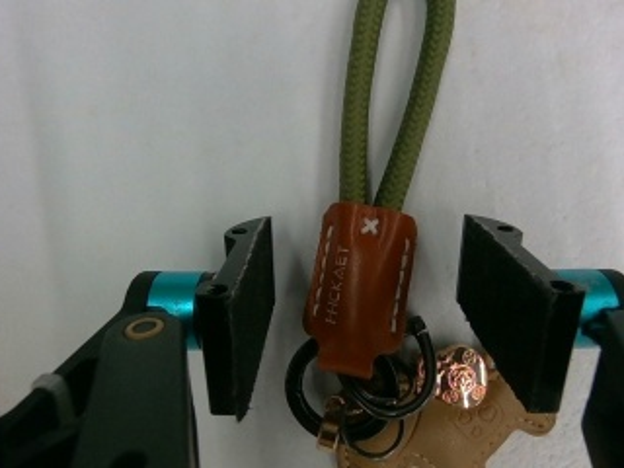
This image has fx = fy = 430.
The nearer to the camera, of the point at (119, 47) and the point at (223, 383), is the point at (223, 383).
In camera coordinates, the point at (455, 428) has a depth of 10.4 centimeters.
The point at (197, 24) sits 11.0 centimeters from the camera.
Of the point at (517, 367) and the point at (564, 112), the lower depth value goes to the point at (517, 367).
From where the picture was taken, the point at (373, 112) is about 11.1 centimeters away.
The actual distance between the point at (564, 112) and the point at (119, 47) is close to 11.7 centimeters.
